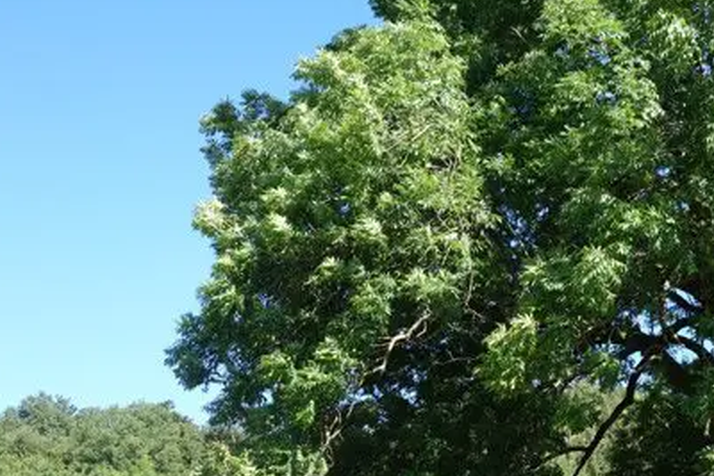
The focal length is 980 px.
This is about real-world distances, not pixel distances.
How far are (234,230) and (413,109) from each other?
107 inches

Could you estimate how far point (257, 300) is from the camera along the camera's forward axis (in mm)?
12990

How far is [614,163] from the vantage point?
36.1 feet

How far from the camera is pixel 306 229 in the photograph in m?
12.3

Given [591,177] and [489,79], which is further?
[489,79]

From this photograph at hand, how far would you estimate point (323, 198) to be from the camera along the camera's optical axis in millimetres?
12067

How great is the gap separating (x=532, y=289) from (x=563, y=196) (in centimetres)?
237

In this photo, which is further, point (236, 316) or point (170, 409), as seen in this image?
point (170, 409)

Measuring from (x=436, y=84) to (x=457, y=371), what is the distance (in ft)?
14.8

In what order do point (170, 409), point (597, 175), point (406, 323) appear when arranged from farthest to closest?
point (170, 409) → point (406, 323) → point (597, 175)

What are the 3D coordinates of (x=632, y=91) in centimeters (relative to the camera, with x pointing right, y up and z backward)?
(322, 172, -1137)

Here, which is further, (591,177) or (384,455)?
(384,455)

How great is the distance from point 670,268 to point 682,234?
1.92ft

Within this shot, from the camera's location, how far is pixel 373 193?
12089 mm

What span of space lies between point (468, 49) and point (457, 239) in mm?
3720

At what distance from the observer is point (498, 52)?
1468 centimetres

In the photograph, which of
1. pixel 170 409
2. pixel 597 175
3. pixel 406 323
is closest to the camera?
pixel 597 175

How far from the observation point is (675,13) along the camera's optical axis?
11.6 meters

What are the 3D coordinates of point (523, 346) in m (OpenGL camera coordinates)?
(1.83, -1.20, -10.68)

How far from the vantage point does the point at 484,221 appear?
1248cm

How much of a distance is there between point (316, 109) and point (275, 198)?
5.72ft

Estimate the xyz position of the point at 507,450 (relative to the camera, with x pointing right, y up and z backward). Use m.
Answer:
(2.19, -3.11, -14.11)

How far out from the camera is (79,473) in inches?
2105
